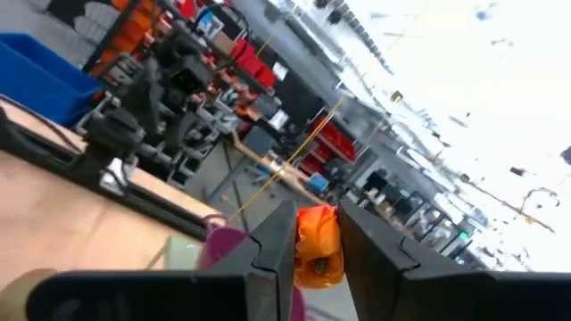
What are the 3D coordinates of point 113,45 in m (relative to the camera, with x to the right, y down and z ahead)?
(-1.407, -0.940, 2.306)

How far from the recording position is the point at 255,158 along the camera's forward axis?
2.374 m

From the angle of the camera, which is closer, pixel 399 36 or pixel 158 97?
pixel 158 97

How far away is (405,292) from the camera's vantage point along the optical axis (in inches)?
2.16

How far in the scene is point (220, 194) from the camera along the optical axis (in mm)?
2812

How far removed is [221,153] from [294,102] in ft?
5.619

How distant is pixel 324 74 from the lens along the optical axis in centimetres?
526.9

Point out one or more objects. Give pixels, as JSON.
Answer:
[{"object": "colander", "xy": [227, 245]}]

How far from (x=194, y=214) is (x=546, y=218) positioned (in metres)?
5.016

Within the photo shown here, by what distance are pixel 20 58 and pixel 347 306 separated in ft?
11.875

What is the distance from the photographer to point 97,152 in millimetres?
573

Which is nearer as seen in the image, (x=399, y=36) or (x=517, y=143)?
(x=517, y=143)

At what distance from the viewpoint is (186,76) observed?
46.7cm

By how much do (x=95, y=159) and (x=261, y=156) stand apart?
6.142 ft

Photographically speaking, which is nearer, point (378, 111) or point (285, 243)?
point (285, 243)

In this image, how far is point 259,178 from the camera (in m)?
4.664

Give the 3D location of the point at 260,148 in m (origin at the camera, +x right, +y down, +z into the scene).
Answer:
(-0.226, -0.103, 2.410)

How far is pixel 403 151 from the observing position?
5449 millimetres
